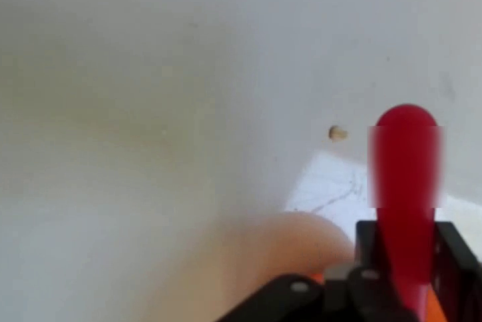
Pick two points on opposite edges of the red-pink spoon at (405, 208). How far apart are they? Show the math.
Real span: about 1.9 cm
Opposite edges: (376, 208), (434, 208)
Apparent span = 434 - 376 = 58 px
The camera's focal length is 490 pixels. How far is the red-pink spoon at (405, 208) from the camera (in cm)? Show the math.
Depth = focal length * real span / apparent span = 490 * 1.9 / 58 = 16.1 cm
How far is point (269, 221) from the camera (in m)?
0.21
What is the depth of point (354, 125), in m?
0.22
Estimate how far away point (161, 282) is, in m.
0.20
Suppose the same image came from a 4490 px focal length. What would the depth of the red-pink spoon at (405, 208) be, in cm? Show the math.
Depth = focal length * real span / apparent span = 4490 * 1.9 / 58 = 147.1 cm
